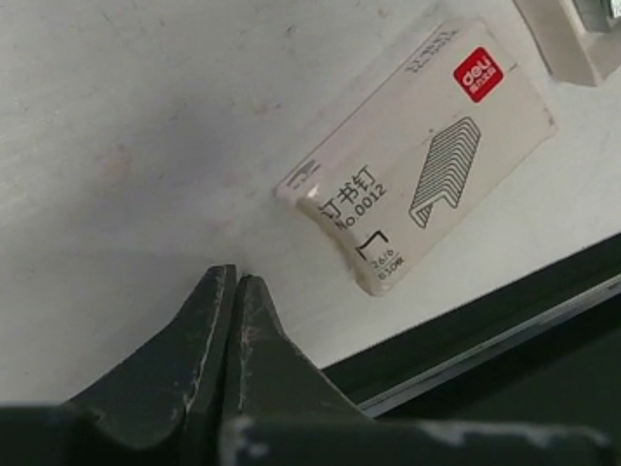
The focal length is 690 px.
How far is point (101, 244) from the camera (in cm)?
14.0
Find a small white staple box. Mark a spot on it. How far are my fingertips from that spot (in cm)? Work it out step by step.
Where the fingertips would meet: at (236, 288), depth ≈ 14.9 cm
Small white staple box: at (458, 115), depth ≈ 13.6 cm
Forward = object depth − fingertip depth = 13.6 − 14.9 = -1.3 cm
Right of the fingertips ≈ 4.5 cm
Down from the fingertips ≈ -3.6 cm
Straight-line distance = √(forward² + right² + down²) = √((-1.3)² + 4.5² + (-3.6)²) = 5.9 cm
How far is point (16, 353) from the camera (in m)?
0.142
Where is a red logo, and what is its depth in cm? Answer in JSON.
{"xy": [477, 72], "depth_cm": 13.5}
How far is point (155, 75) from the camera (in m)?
0.133
